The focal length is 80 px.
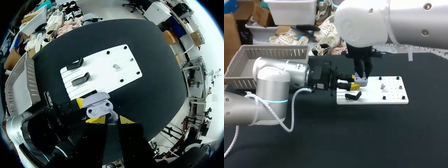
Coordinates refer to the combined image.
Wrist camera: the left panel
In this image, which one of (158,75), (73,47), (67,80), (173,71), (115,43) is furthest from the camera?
(173,71)

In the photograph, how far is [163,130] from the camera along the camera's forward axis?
88.2 centimetres

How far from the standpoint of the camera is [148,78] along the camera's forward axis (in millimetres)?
323

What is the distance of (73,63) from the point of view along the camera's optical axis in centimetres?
23.8

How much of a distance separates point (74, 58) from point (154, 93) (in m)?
0.39

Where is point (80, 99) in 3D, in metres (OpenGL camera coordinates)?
(-0.058, -0.028, -0.130)

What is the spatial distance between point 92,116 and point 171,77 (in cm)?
47.6

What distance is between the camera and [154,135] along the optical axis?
31.5 centimetres

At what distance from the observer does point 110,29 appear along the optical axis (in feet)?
1.01

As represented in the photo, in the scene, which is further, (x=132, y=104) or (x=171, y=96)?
(x=171, y=96)

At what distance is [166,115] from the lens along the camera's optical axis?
0.34m

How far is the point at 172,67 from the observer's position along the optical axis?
0.37 meters

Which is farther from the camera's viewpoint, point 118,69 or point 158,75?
point 158,75

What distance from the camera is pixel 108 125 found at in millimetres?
275

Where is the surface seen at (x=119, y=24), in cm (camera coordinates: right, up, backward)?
(4.2, 32.6, -32.4)

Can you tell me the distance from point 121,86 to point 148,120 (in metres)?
0.22

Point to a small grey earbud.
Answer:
(112, 115)

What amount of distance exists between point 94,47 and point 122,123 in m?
0.30
